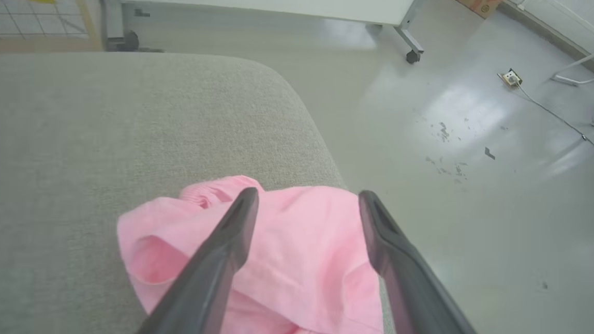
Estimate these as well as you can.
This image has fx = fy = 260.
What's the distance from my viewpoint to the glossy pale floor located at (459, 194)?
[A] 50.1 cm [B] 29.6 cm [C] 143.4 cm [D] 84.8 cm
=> [D]
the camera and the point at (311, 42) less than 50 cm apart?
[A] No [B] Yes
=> [A]
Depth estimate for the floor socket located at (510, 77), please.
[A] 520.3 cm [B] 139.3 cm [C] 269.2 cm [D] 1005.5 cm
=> [B]
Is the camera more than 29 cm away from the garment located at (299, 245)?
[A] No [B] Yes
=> [A]
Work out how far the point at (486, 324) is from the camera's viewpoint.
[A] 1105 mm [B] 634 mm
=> [B]
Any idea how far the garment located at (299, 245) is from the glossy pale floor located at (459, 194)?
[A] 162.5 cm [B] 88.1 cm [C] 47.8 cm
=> [B]
